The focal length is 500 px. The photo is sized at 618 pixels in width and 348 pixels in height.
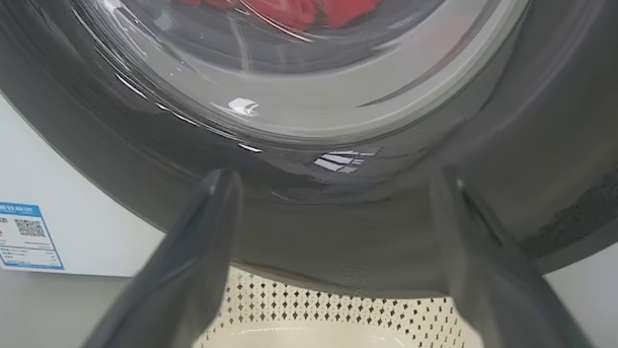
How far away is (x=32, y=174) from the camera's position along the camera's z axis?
49.4cm

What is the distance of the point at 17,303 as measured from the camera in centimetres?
60.5

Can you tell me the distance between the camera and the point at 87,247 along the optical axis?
22.49 inches

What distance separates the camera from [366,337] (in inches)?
23.35

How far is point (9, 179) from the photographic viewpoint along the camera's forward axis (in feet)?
1.640

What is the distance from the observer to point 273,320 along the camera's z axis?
23.35 inches

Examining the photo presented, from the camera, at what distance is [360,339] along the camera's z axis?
0.591m
